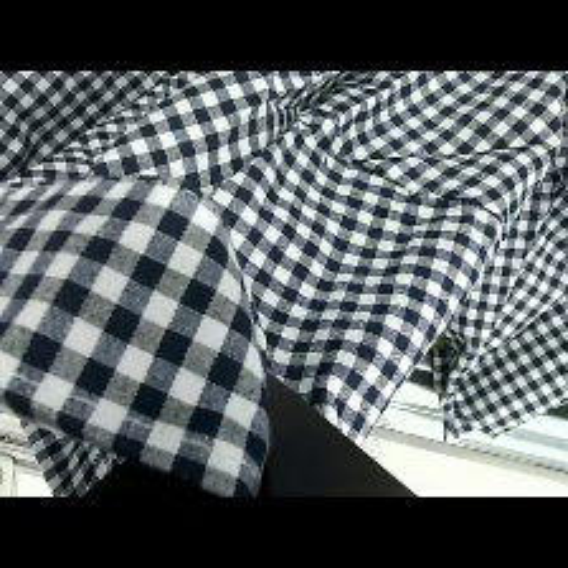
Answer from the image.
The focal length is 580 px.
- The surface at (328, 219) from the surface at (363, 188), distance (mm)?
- 24 mm.
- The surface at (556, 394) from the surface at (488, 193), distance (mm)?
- 165 mm.
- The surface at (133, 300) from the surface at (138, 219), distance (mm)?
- 13 mm.
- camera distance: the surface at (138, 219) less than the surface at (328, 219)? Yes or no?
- Yes.
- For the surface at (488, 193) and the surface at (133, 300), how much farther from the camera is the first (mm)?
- 160 mm.
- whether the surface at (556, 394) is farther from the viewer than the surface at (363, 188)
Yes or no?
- Yes.
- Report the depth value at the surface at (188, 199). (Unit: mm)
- 97 mm.
